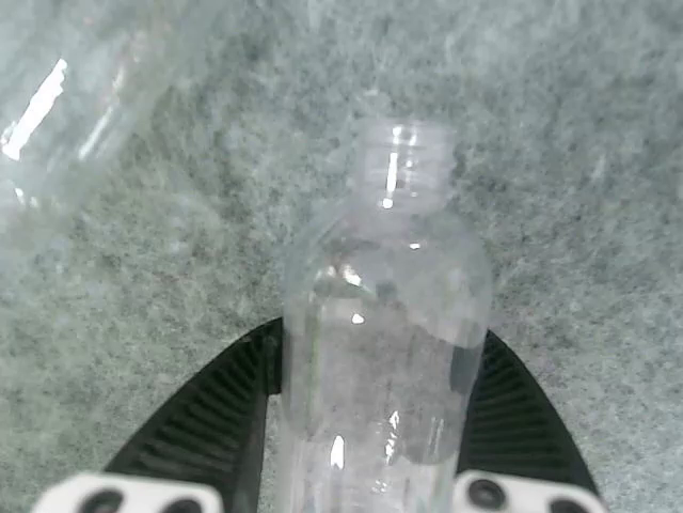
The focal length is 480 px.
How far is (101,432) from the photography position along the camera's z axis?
147 millimetres

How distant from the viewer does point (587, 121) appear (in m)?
0.117

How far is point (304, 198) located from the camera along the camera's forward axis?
0.122 meters

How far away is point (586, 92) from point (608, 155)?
0.056 feet

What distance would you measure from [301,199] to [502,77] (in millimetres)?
56

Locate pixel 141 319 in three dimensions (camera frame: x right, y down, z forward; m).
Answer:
(-0.058, 0.017, 0.133)

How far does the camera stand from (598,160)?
0.121 m

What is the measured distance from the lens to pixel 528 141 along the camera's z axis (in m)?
0.119

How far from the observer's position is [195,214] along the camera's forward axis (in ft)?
0.403

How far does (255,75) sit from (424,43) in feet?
0.128

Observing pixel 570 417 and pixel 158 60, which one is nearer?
pixel 158 60

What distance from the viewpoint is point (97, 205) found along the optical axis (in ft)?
0.397

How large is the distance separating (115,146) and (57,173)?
0.65 inches

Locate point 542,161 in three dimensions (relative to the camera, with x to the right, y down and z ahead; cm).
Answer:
(4.8, -2.4, 12.1)

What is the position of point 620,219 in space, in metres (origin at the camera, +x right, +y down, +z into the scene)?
(0.071, -0.010, 0.127)

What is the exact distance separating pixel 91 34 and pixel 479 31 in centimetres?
8.7

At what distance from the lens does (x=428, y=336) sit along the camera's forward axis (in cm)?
12.5

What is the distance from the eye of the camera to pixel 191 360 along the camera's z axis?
0.456 feet

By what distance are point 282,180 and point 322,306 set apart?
0.111 ft
